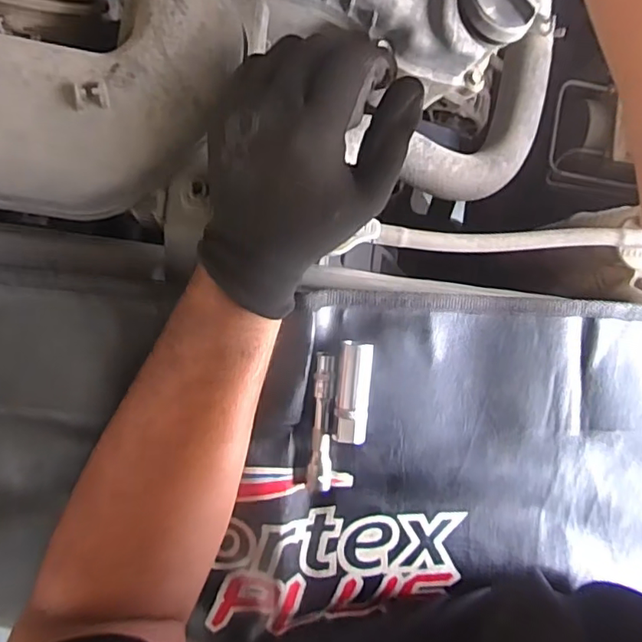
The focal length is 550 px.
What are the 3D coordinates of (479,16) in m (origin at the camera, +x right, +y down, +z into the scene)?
(0.115, -0.220, 0.398)

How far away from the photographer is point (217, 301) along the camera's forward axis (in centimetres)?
30.7

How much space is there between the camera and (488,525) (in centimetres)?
40.6

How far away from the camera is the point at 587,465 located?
1.306 ft

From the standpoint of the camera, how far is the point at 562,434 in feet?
1.29

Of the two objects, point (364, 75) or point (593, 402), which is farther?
point (593, 402)

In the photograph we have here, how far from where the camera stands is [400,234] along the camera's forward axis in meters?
0.38

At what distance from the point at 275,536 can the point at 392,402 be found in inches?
4.80

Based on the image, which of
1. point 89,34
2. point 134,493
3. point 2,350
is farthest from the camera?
point 89,34

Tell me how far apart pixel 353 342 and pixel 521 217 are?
62.8cm

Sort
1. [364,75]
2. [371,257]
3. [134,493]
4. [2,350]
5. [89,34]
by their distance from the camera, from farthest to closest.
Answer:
[371,257] > [89,34] > [2,350] > [134,493] > [364,75]

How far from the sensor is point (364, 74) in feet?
0.85

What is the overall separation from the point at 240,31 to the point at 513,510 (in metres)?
0.38

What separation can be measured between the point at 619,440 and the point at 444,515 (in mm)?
136

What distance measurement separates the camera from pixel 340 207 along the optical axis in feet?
0.94

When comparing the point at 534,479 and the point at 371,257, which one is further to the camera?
the point at 371,257

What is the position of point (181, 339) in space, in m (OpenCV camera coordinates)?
(-0.078, 0.010, 0.310)

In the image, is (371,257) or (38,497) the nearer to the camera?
(38,497)

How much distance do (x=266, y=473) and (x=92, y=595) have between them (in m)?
0.12

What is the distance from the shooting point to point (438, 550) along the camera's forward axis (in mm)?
399

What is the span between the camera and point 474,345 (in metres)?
0.39

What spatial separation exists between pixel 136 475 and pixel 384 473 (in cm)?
17.1

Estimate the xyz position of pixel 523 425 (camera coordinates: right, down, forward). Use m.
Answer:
(0.143, 0.074, 0.390)
